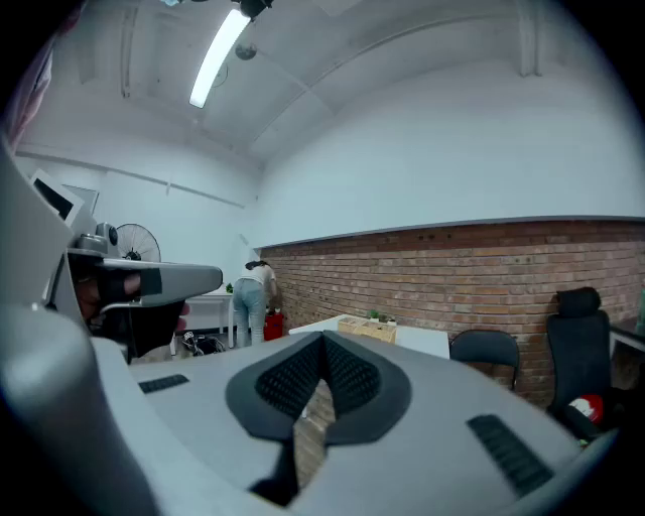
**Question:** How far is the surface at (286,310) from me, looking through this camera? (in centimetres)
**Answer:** 176.3

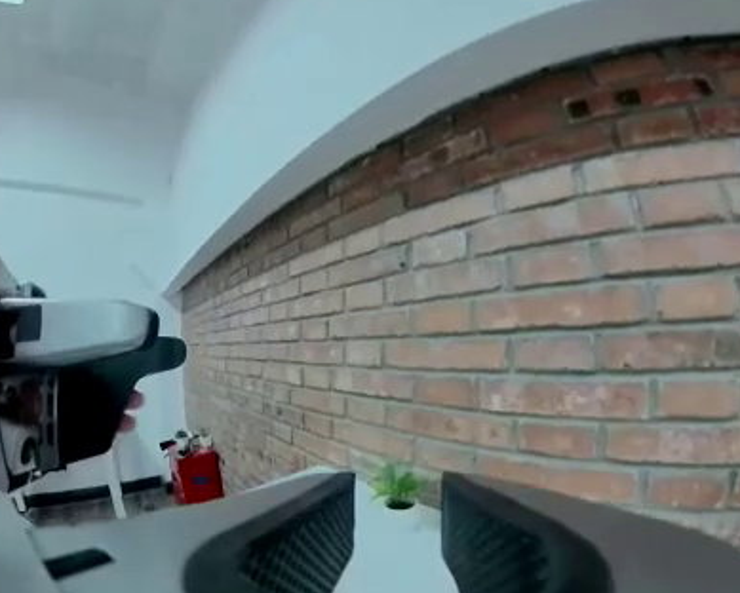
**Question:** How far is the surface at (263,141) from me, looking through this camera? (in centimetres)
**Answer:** 70.2

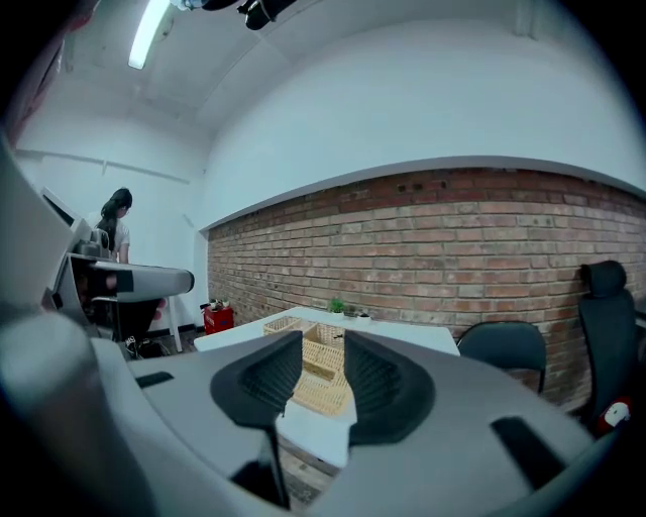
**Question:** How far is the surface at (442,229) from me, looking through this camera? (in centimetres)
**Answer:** 53.3

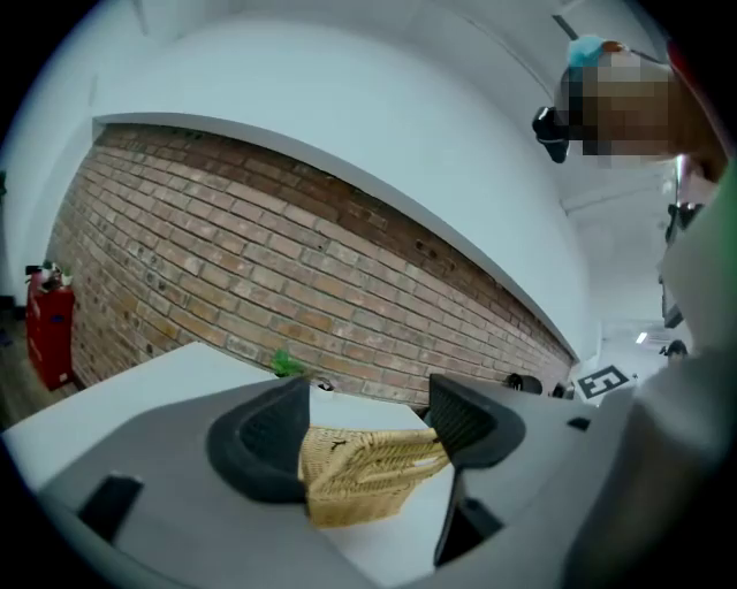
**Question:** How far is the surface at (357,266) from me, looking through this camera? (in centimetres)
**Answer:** 58.3

